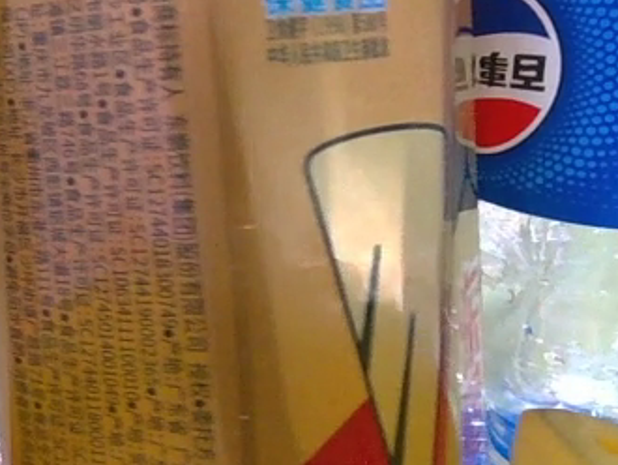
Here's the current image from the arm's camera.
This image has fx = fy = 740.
[request] how far left right up down to get on the orange-labelled bottle seen at [221, 190]
Report lengths in cm. No need to be exact.
[reply] left by 0; up by 4
